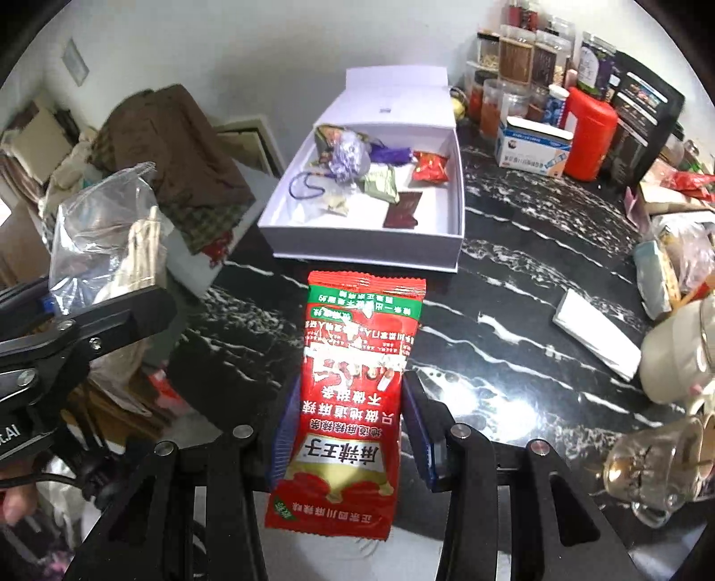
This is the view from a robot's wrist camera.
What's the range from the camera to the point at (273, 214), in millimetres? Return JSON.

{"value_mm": 310}

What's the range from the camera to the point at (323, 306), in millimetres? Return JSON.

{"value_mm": 121}

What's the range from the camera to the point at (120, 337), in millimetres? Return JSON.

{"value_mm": 69}

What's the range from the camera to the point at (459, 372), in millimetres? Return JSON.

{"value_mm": 241}

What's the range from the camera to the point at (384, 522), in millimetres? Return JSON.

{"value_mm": 86}

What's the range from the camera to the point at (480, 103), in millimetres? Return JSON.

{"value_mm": 372}

